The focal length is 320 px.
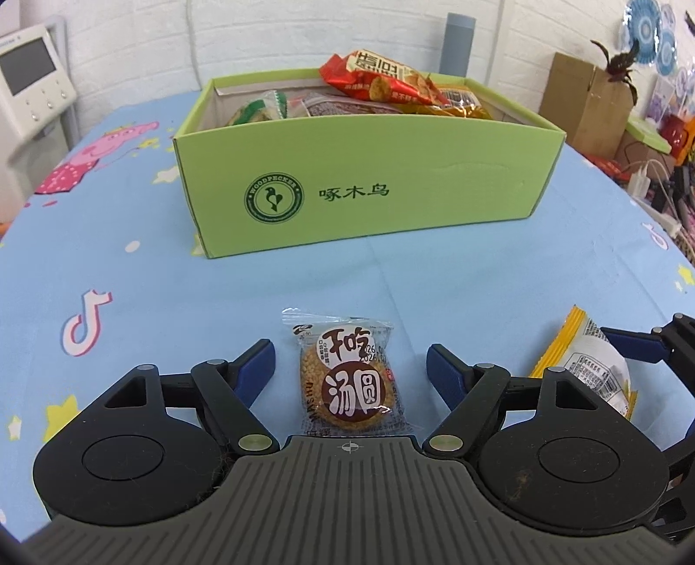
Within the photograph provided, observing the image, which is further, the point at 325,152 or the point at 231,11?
the point at 231,11

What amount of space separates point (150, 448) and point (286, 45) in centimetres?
68.7

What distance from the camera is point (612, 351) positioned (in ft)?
0.438

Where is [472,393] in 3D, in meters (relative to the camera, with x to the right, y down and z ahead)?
(0.033, 0.034, 0.083)

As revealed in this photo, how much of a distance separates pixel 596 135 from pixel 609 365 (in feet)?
2.838

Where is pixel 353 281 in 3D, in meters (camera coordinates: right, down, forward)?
(-0.001, 0.005, 0.204)

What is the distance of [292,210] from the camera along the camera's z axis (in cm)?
19.9

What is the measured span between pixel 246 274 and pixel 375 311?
0.086m

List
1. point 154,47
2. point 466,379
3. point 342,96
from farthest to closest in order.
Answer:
point 154,47 → point 342,96 → point 466,379

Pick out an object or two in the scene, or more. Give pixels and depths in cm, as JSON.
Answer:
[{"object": "cardboard carton", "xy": [587, 99], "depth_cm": 57.5}, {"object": "green cardboard box", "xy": [369, 191], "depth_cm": 20.5}]

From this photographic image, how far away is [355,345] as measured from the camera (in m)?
0.140

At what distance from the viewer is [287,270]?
0.206 m

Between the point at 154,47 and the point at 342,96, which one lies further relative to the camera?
the point at 154,47

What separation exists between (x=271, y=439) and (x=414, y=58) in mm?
756

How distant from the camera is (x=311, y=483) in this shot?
0.161ft

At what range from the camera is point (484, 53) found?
0.609 metres

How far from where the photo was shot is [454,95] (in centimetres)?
27.3

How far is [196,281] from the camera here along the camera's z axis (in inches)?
7.62
